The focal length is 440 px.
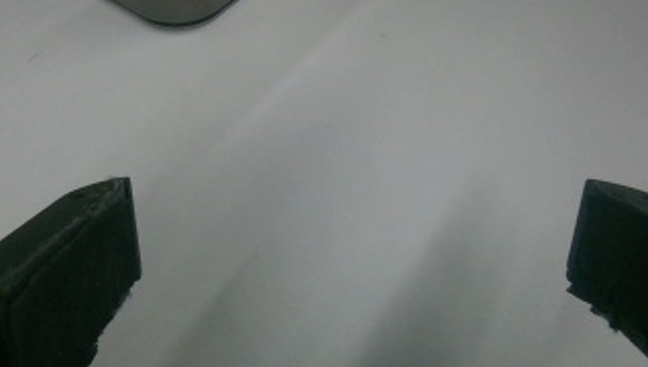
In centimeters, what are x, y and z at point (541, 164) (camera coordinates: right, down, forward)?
(7.4, -0.7, 15.3)

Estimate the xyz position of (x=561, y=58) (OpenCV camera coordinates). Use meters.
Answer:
(0.096, -0.051, 0.179)

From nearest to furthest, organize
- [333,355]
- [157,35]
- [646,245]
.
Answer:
[646,245] → [333,355] → [157,35]

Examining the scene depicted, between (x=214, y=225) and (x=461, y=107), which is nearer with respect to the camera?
(x=214, y=225)

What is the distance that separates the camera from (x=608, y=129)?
16.3cm

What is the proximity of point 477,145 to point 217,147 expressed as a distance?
8.9cm

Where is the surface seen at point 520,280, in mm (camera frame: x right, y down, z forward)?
(58, 28, 133)

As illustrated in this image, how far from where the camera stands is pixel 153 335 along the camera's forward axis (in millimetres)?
117

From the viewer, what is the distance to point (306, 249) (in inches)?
5.19

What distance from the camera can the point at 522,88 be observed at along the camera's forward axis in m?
0.169

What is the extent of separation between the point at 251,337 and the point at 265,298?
1.1 cm

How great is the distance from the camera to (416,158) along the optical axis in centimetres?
15.0

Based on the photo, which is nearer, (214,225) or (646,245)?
(646,245)

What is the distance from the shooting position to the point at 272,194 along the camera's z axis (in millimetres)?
140

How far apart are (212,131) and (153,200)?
30 mm

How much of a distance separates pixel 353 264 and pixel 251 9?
0.113 metres

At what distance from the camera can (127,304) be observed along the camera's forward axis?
0.393 ft

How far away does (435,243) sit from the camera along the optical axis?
136 mm

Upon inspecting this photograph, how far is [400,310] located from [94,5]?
164 mm

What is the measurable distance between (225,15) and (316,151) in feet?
0.245

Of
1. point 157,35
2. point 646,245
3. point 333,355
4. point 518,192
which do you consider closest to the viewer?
point 646,245

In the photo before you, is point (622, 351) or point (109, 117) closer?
point (622, 351)

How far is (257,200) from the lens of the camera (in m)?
0.138
